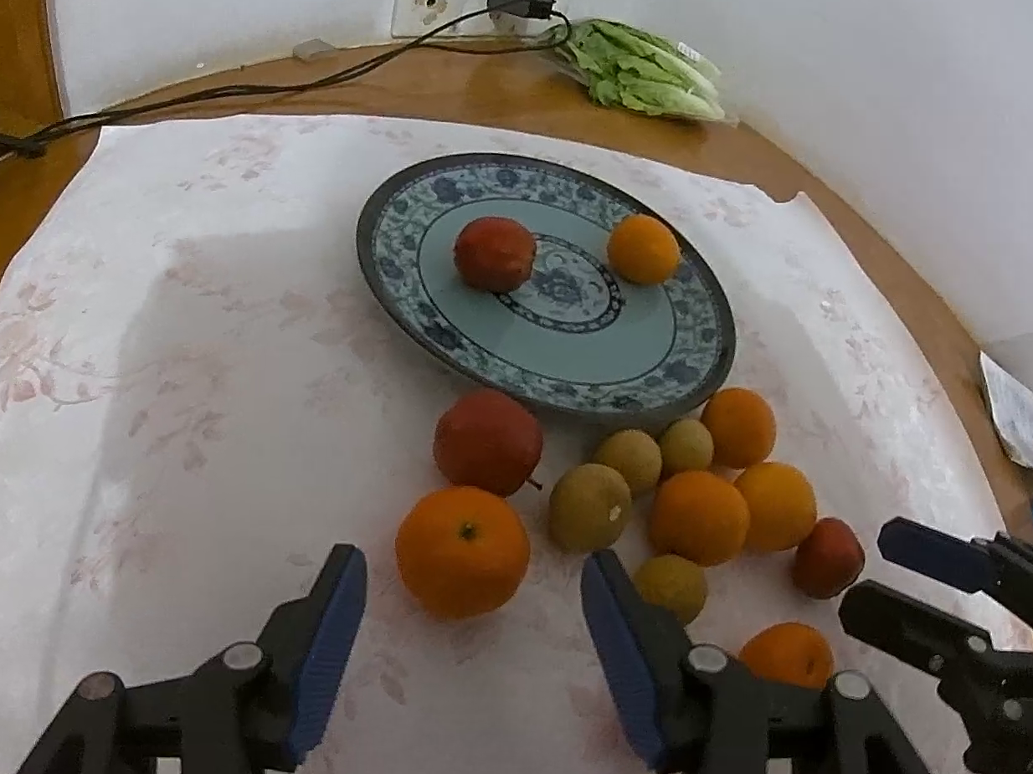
<question>Is the red apple @ [493, 254]'s width under 0.018 m? (yes/no)</question>
<answer>No.</answer>
<question>Which of the two, the red apple @ [493, 254] or the large orange @ [461, 551], is further from the camera? Reply in plain English.</question>
<answer>The more distant is the red apple.</answer>
<question>Which object has the greater depth, the pale floral cloth @ [173, 374] or the blue patterned plate @ [692, 374]? Reply in plain English.</question>
<answer>The blue patterned plate, I'd say.</answer>
